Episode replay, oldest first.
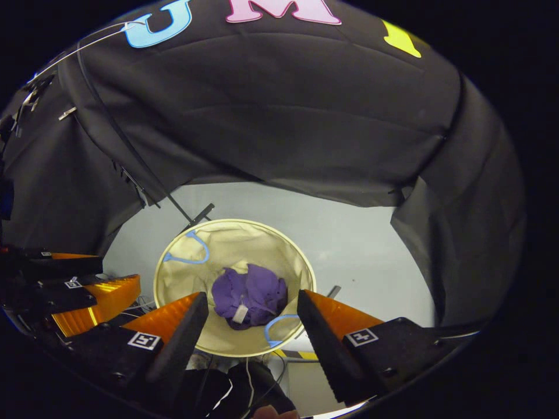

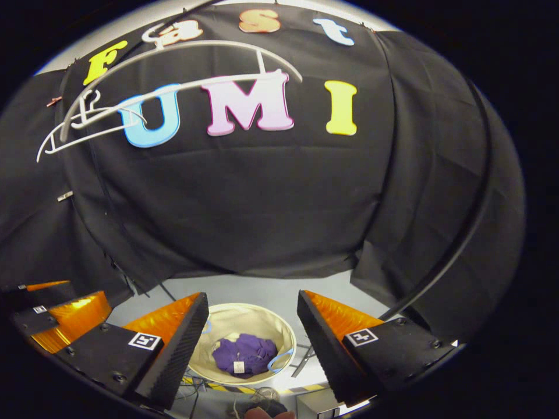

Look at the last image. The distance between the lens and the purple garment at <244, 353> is forty-seven centimetres.
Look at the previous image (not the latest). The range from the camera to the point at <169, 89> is forty-six centimetres.
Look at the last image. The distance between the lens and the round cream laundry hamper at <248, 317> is fifty-one centimetres.
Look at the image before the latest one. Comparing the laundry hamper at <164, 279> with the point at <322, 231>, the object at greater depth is the point at <322, 231>.
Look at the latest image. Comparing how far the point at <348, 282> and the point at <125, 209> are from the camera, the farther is the point at <348, 282>.
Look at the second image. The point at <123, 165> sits sixty-two centimetres from the camera.
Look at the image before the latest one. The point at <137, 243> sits eighty-two centimetres from the camera.
